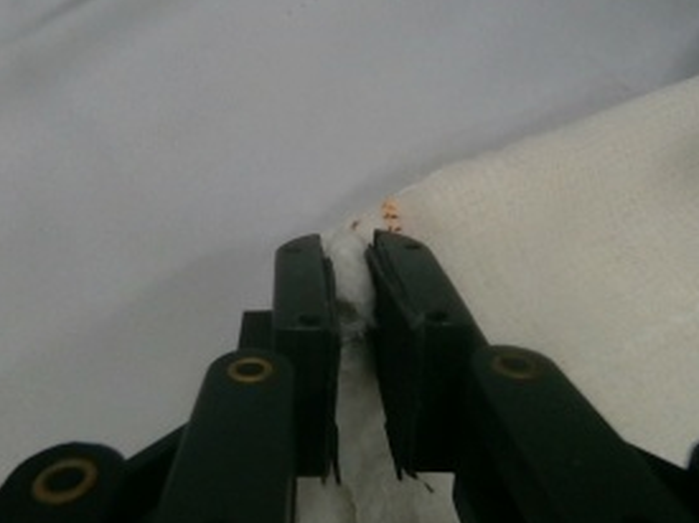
* **the surface at (204,313) depth from viewpoint:** 4 inches.
* **the surface at (382,361)–the surface at (29,54) distance:** 4 inches.
* **estimated depth of the surface at (138,168):** 5 inches.
* **the surface at (141,333) range from camera:** 4 inches.
* **distance between the surface at (212,354) and the surface at (138,168):** 2 inches.
